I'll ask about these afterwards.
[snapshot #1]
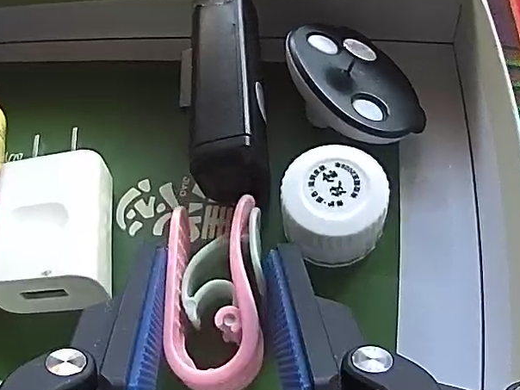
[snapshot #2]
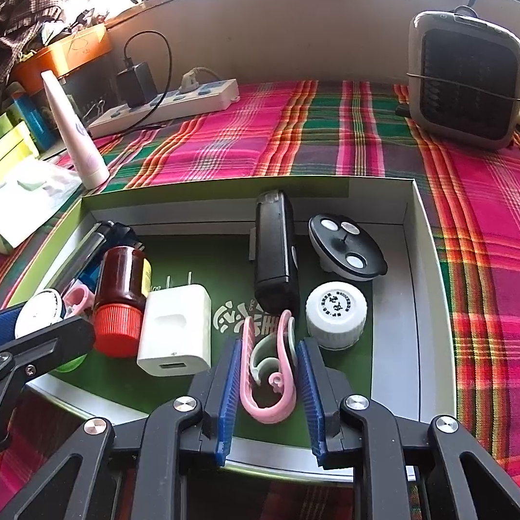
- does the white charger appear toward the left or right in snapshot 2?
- Left
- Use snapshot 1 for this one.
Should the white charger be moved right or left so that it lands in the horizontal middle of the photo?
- Right
